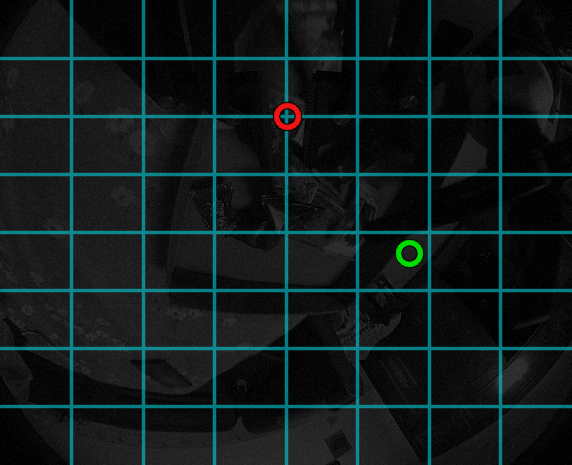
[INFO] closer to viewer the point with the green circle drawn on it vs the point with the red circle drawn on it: The point with the red circle drawn on it
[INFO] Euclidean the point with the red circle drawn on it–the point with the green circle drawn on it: 239 cm
